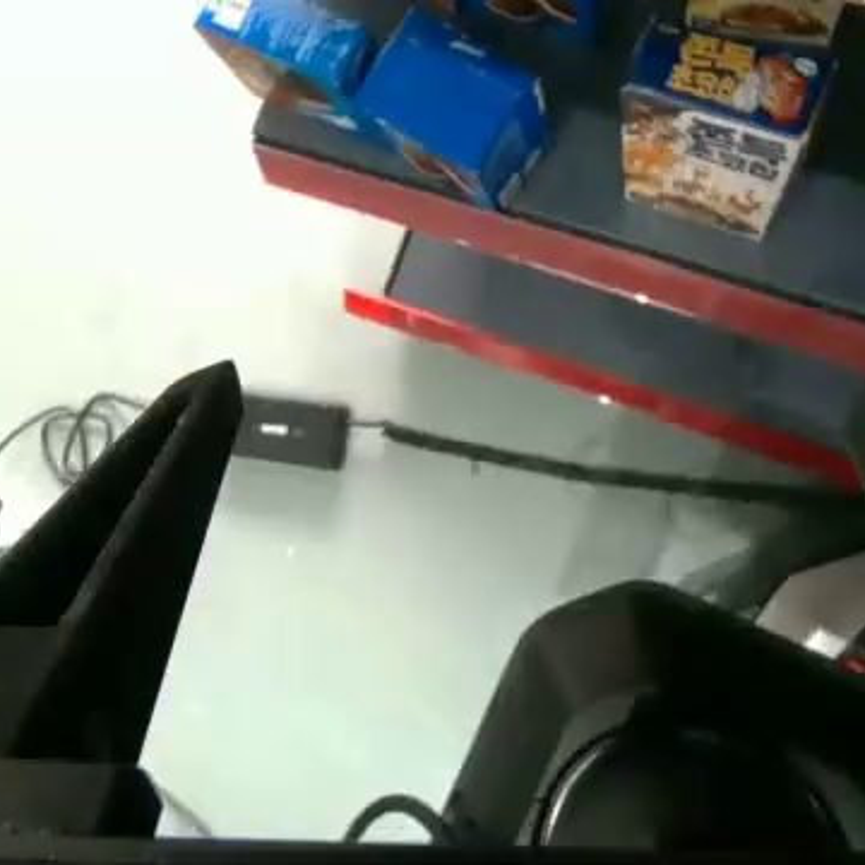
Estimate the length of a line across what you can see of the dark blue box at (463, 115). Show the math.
Physical size ≈ 13.1 cm
Edges: (375, 62), (535, 159)
Size in the image = √((535 - 375)² + (159 - 62)²) = 187 px
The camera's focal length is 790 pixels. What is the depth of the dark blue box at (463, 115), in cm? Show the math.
Depth = focal length × physical size / size in the image = 790 × 13.1 / 187 = 55.3 cm
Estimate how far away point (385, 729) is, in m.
1.199
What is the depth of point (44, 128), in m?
1.376
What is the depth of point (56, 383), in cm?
135.9
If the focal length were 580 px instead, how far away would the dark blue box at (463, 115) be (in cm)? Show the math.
Depth = focal length × physical size / size in the image = 580 × 13.1 / 187 = 40.6 cm
